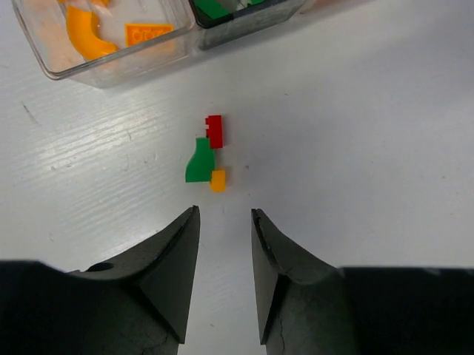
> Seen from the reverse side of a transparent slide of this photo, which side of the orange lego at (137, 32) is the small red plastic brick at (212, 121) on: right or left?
left
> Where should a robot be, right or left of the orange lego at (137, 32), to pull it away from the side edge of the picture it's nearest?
right
